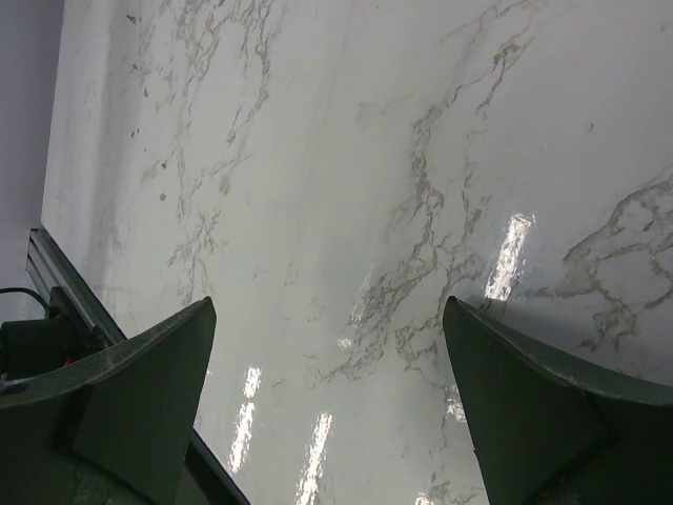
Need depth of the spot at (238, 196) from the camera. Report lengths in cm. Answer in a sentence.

Relative to the camera, the spot at (238, 196) sits at a depth of 25.4 cm.

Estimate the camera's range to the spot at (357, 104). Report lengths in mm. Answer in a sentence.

The spot at (357, 104) sits 189 mm from the camera.

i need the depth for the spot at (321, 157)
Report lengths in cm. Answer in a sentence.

The camera sees the spot at (321, 157) at a depth of 20.4 cm.

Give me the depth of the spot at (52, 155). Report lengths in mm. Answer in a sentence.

The estimated depth of the spot at (52, 155) from the camera is 598 mm.

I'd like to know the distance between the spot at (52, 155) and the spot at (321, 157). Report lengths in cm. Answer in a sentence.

From the spot at (52, 155) to the spot at (321, 157) it is 57.6 cm.

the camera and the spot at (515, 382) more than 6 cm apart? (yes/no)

yes

